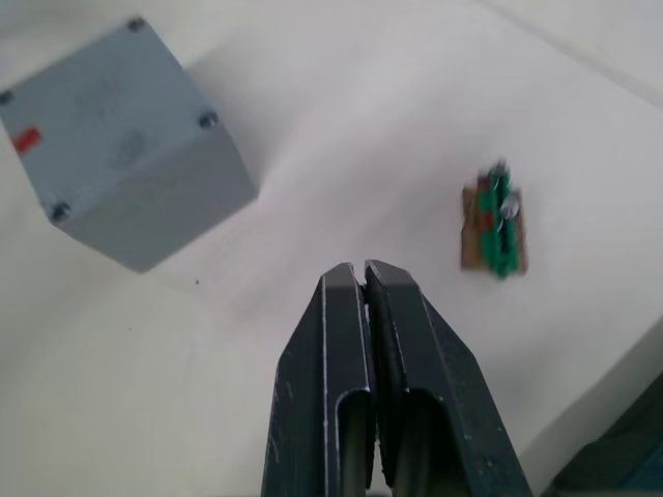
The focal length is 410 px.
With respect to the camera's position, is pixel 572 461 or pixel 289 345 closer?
pixel 289 345

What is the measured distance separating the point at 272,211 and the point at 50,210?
3.55 inches

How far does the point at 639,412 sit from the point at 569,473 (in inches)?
1.27

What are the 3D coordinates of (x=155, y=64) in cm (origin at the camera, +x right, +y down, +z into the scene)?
(-7.1, -7.1, 16.0)

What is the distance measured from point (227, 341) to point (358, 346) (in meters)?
0.121

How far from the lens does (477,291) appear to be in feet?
0.540

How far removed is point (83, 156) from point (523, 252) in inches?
6.87

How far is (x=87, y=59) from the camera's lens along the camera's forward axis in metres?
0.163

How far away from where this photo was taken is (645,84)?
18.6 cm

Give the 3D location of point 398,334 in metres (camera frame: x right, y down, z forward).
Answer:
(0.011, 0.015, 0.067)

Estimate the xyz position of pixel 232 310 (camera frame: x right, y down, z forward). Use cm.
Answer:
(-4.5, 3.0, 17.8)

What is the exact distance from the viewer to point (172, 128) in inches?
5.76

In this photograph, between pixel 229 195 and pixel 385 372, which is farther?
pixel 229 195

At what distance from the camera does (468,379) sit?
2.49 inches

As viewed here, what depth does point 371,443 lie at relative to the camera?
0.063m

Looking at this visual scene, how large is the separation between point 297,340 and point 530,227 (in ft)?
0.463

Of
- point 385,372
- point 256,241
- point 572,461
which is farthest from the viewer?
point 256,241

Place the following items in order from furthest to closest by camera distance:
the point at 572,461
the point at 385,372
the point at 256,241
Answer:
the point at 256,241 → the point at 572,461 → the point at 385,372

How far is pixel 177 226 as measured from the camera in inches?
7.01

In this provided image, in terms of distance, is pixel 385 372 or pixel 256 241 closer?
pixel 385 372

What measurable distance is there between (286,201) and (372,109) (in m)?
0.063

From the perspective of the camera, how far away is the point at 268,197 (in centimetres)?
19.9

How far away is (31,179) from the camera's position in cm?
14.1
